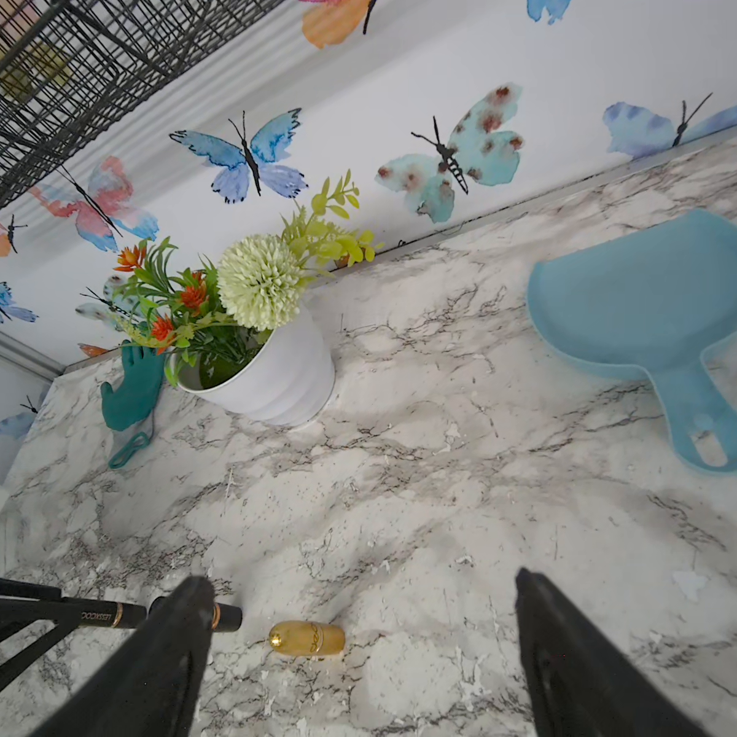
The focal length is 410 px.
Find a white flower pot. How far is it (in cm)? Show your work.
Pixel: (281, 390)
Endpoints: (218, 405), (329, 351)
Span in the image = √((329 − 218)² + (405 − 351)²) = 123 px
Physical span ≈ 11.1 cm
Distance from the camera = focal length × physical span ÷ span in the image = 410 × 11.1 ÷ 123 = 37.0 cm
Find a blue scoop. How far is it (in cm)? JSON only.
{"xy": [645, 300], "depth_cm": 30.4}
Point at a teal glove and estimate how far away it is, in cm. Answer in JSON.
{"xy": [129, 405], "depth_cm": 57.8}
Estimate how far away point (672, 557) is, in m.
0.238
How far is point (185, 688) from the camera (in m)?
0.086
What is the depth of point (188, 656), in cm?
8.7
